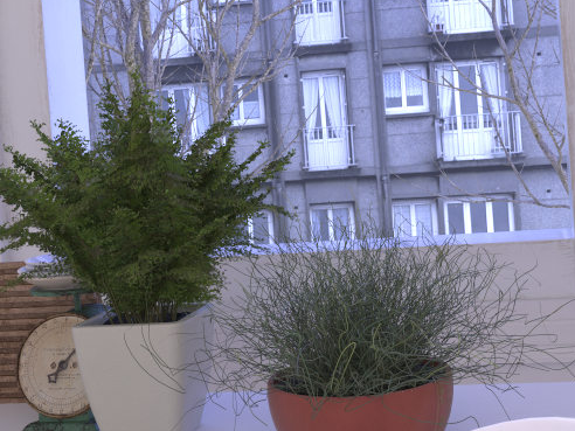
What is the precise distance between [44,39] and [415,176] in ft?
11.0

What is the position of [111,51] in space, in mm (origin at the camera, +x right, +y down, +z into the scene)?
(-939, -878, 5584)

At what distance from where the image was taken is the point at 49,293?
160 cm

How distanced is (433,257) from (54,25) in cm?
91

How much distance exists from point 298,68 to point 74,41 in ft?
10.4

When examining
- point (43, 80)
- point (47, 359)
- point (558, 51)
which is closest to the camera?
point (47, 359)

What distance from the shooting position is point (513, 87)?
341 centimetres

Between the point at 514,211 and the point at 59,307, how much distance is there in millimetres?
3728

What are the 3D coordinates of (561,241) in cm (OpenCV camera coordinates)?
(51, 5, 191)

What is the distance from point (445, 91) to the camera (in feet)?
17.0

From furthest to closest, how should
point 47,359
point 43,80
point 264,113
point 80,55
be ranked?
point 264,113 → point 80,55 → point 43,80 → point 47,359

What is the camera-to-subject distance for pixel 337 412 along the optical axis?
1226mm

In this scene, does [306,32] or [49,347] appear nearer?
[49,347]

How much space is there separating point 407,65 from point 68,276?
3.85 metres

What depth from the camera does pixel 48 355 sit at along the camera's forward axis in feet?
5.34

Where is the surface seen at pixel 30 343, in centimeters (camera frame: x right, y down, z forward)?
(-39, 19, 164)

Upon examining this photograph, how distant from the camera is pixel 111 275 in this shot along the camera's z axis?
1.43m

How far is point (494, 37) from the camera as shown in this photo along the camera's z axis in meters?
5.10

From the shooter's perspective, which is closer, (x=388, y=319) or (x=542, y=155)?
(x=388, y=319)

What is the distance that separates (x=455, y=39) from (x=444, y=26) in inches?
3.3

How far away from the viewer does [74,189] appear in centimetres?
140

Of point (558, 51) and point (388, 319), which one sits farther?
point (558, 51)

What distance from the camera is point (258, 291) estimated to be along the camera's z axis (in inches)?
80.9
